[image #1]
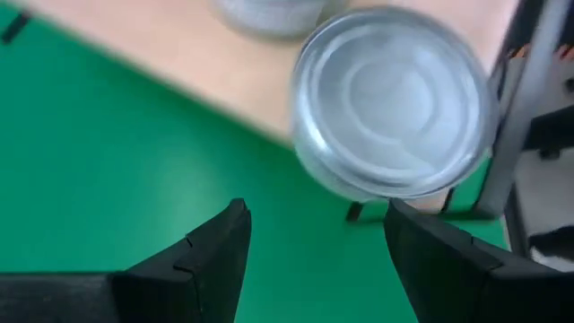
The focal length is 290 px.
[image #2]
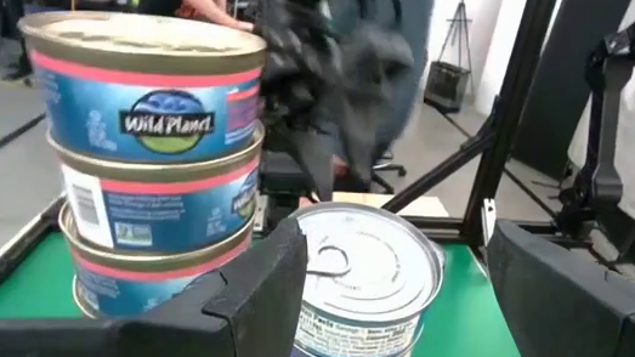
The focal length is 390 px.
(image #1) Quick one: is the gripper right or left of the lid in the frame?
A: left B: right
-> A
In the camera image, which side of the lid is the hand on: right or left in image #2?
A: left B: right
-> B
